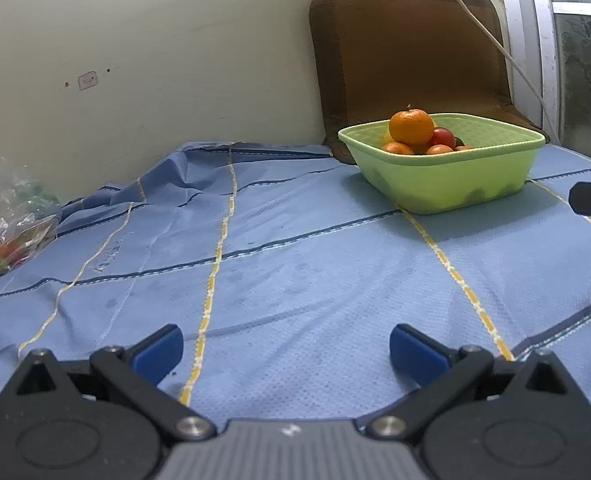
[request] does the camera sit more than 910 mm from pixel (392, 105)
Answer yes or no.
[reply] No
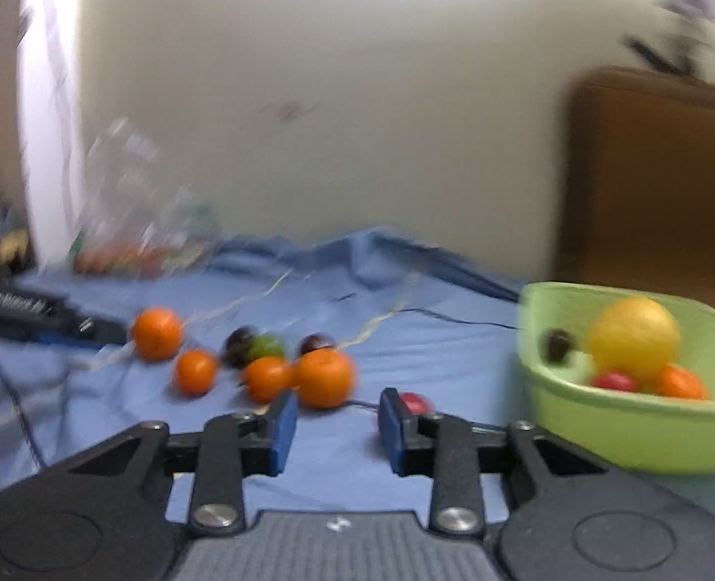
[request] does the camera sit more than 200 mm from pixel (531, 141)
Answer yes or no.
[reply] Yes
